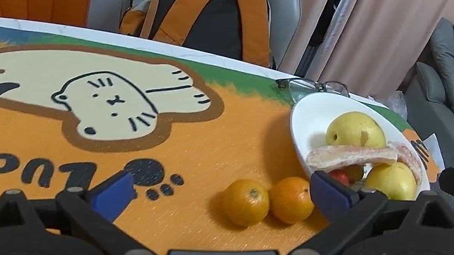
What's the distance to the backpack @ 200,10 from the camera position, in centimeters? about 62.0 centimeters
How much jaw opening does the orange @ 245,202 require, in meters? about 0.037 meters
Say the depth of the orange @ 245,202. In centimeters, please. about 21.2 centimeters
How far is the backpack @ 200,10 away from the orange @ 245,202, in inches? about 19.9 inches
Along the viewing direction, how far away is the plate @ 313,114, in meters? about 0.336 meters
